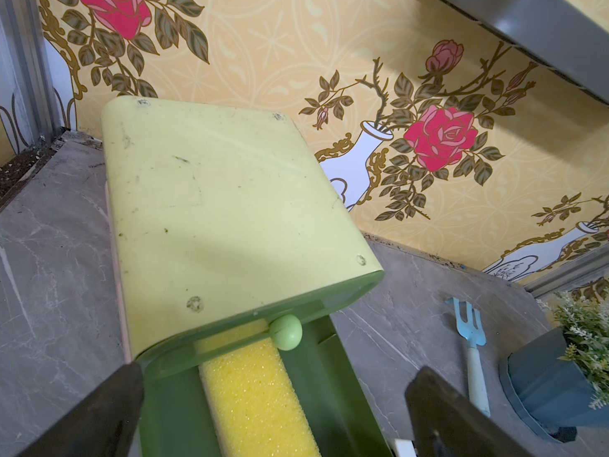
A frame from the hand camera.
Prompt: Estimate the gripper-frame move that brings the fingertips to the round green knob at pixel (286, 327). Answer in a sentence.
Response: Measured from the fingertips in the end effector's frame, the round green knob at pixel (286, 327) lies 1.2 cm right, 6.9 cm down and 8.9 cm forward.

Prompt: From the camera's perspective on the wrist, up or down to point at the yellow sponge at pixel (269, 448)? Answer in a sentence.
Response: To be aimed dead at the yellow sponge at pixel (269, 448), I should move in my camera view down.

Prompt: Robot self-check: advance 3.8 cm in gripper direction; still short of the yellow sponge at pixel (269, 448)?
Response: yes

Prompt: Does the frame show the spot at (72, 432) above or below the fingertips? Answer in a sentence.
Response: In the frame, the spot at (72, 432) is below the fingertips.

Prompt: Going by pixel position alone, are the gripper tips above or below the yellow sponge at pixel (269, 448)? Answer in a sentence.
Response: The gripper tips appear above the yellow sponge at pixel (269, 448) in the photo.

